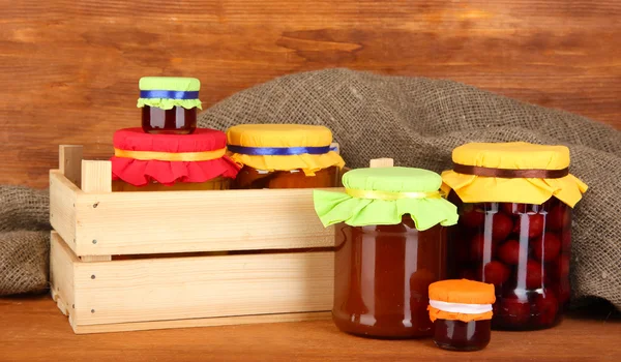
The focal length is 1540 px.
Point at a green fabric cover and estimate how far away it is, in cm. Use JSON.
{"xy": [382, 207], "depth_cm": 110.3}
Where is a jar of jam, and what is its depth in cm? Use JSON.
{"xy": [514, 228], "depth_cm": 115.7}
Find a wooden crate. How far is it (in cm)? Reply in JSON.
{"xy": [182, 253], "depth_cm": 119.3}
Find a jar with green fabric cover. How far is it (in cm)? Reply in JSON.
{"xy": [386, 248], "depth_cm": 112.2}
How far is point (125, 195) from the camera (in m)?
1.144
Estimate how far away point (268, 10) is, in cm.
149.8
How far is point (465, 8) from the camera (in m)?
1.519
